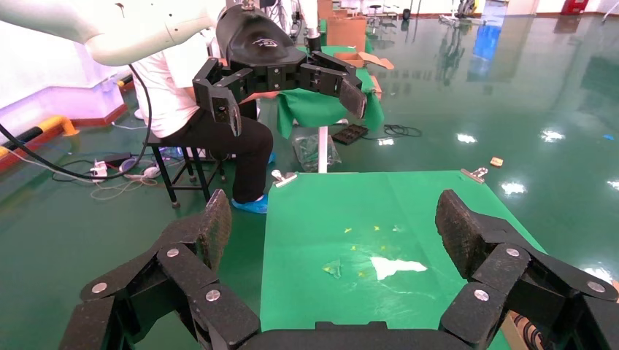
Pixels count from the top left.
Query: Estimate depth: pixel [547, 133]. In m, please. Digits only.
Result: 2.62
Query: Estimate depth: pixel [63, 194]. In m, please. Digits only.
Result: 1.89
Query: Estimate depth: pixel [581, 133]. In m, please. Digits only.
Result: 2.62
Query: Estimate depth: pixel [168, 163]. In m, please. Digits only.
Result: 2.08
